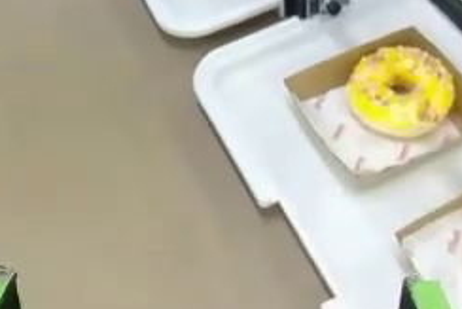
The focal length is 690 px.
Would cropping away the right half of this picture keep the yellow donut in view?
[A] yes [B] no
=> [B] no
Would a person facing the camera need to reach to their right to get the yellow donut?
[A] yes [B] no
=> [B] no
